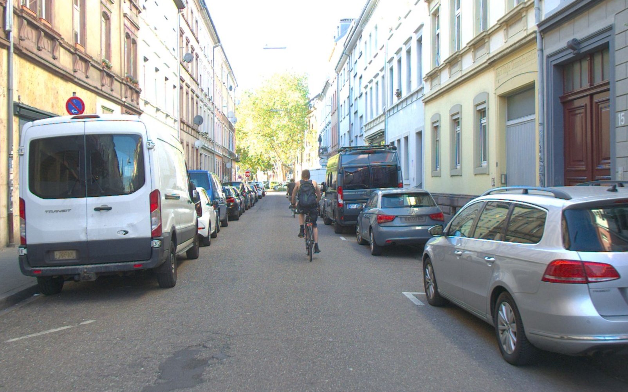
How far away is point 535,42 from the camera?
46.5ft

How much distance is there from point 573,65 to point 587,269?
930cm

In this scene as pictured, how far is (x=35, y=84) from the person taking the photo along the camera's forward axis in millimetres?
15450

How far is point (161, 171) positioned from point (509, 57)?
33.5ft

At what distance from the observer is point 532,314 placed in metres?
5.25

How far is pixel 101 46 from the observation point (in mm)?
21630

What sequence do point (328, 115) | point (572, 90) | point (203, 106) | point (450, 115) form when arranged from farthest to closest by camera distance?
point (328, 115)
point (203, 106)
point (450, 115)
point (572, 90)

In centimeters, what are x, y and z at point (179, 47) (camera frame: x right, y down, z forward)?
(-818, -867, 3817)

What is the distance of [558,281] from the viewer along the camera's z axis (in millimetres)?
4932

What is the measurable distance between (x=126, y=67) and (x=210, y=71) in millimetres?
31292

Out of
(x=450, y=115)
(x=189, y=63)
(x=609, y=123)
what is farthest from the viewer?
(x=189, y=63)

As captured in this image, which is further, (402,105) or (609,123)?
(402,105)

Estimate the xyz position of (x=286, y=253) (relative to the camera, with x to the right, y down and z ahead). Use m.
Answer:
(-0.61, 1.20, 13.98)

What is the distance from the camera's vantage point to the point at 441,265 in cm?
803

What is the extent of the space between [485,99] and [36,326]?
13662 mm

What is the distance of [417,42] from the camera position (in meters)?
26.6

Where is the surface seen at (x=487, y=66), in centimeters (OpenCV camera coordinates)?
(477, -341, 1745)

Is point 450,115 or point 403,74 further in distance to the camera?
point 403,74

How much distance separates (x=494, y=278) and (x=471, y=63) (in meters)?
14.3

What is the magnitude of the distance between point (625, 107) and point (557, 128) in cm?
271

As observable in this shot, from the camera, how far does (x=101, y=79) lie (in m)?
21.6

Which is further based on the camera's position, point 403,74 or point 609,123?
point 403,74

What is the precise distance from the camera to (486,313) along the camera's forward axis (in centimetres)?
651
